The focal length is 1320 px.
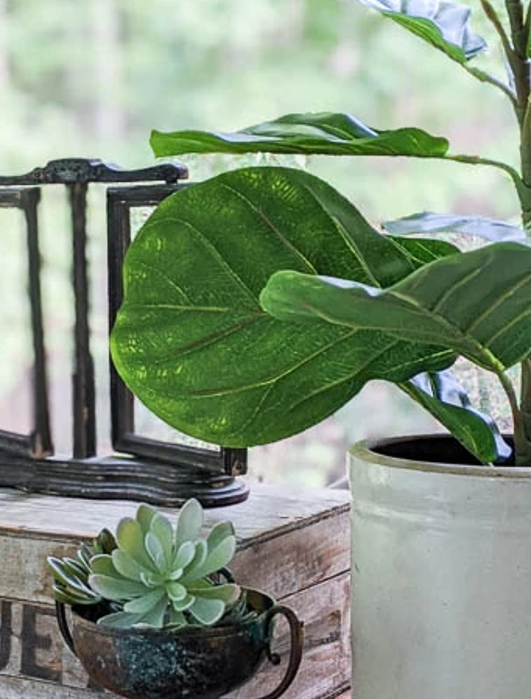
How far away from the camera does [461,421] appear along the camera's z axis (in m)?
0.87

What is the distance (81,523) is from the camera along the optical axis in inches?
40.2

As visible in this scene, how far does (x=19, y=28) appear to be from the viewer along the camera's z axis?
4.79 metres

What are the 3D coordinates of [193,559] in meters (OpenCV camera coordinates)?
(-0.05, 0.13, 0.84)

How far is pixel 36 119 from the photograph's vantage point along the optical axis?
4.74m

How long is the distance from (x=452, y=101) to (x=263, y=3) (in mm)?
801

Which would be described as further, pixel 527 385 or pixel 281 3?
pixel 281 3

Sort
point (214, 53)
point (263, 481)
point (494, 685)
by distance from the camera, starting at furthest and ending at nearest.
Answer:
point (214, 53)
point (263, 481)
point (494, 685)

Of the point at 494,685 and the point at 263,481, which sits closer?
the point at 494,685

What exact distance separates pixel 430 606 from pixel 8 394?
10.6 feet

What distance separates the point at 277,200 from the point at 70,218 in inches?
12.5

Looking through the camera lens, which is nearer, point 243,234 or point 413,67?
point 243,234

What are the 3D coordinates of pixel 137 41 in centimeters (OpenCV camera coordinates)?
(-46, -111, 470)

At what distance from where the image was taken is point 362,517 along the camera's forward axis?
884 millimetres

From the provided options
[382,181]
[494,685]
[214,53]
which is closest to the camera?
[494,685]

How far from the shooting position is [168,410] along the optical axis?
0.89 meters

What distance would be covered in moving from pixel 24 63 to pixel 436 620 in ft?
13.9

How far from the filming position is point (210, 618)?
810 mm

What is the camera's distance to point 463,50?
34.3 inches

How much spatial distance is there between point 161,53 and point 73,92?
39 cm

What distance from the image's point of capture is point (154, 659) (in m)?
0.81

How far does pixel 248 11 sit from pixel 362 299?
3.86 m

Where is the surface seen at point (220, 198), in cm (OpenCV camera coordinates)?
(-3, -10, 84)
